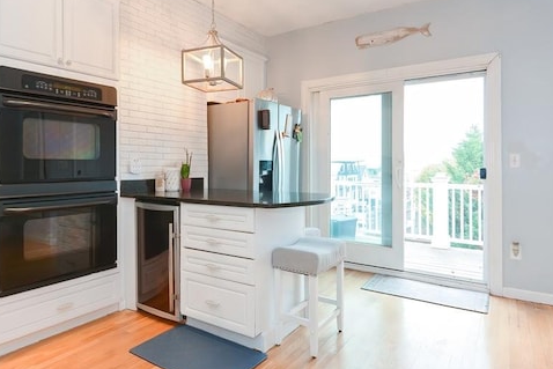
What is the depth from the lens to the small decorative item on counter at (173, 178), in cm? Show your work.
Edge pixels: (172, 167), (172, 191)
Real size parallel to the image plane ≈ 20.8 cm
Apparent size = 191 - 167 = 24 px
Focal length ≈ 360 px
Distance from the camera = focal length · real size / apparent size = 360 · 20.8 / 24 = 312.0 cm
